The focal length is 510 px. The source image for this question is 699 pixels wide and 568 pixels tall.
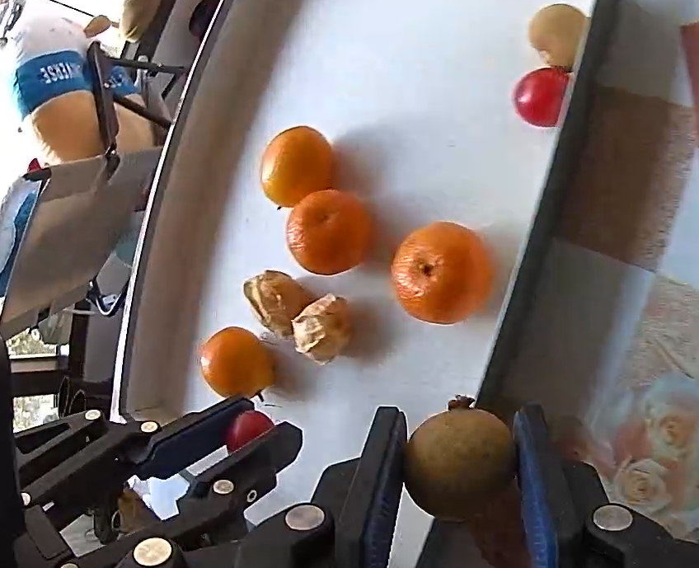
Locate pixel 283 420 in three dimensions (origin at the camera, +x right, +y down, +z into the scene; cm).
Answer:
(-3.4, 6.5, 24.1)

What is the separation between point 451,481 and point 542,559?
0.04 metres

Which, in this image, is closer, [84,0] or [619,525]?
[619,525]

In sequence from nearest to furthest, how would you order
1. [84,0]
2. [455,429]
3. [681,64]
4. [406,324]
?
[455,429], [681,64], [406,324], [84,0]

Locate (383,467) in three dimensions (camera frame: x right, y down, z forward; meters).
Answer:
(0.006, 0.036, 0.095)

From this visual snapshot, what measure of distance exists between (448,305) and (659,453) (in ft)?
0.30

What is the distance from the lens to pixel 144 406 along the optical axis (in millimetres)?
289

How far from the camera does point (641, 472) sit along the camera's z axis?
14.7cm

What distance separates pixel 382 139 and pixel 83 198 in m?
0.60

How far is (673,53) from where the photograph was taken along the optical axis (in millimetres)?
144

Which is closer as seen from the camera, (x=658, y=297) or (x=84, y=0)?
(x=658, y=297)

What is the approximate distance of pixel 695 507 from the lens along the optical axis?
0.437 feet

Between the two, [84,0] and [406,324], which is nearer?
[406,324]

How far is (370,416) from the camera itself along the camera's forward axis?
21.2 cm

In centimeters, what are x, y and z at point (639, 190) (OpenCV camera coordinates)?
(9.9, -3.4, 15.3)

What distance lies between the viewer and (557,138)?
14.1cm

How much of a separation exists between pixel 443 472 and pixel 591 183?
11.8cm

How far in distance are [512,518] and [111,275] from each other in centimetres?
99.0

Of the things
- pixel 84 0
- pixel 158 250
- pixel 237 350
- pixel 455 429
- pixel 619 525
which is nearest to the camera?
pixel 619 525

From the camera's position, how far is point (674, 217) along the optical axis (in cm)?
14.5

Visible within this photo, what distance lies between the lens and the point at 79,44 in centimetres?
70.5

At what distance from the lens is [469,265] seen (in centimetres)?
16.4
